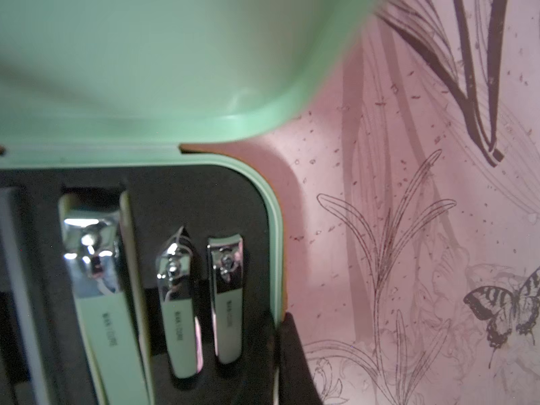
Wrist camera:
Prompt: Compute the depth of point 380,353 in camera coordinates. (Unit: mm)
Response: 133

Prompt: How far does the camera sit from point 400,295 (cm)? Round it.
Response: 13

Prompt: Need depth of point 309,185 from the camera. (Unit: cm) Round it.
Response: 10

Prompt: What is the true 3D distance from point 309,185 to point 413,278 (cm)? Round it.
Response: 8

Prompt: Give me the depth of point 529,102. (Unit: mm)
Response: 130

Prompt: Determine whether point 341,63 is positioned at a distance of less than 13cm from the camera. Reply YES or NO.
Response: YES.

